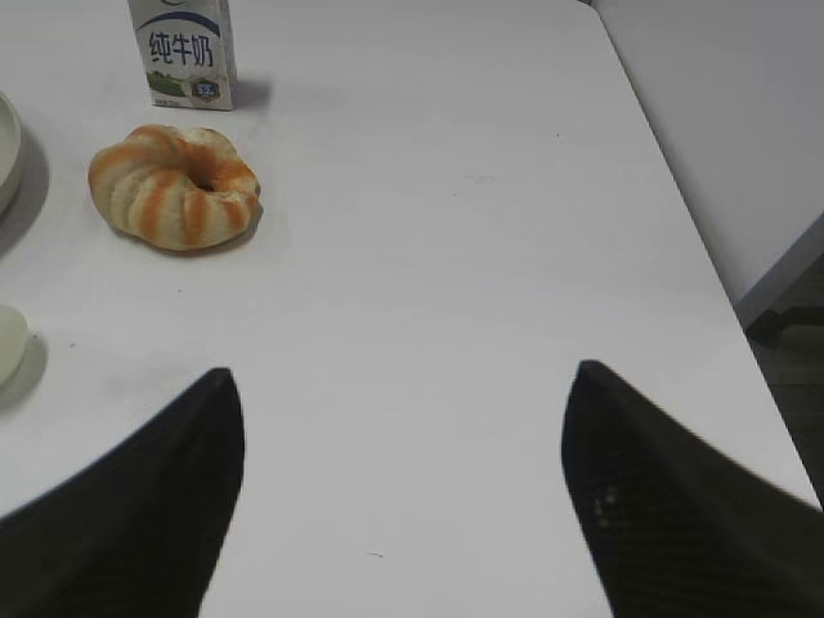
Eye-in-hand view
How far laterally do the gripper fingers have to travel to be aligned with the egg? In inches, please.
Left by 8.1 inches
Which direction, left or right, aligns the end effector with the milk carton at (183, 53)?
Left
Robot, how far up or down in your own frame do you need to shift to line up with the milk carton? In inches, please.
Up by 1.4 inches
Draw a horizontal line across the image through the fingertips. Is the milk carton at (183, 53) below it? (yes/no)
No
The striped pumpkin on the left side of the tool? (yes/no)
Yes
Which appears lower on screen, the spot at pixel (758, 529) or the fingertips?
The spot at pixel (758, 529)
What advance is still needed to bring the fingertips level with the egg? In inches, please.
7.9 inches
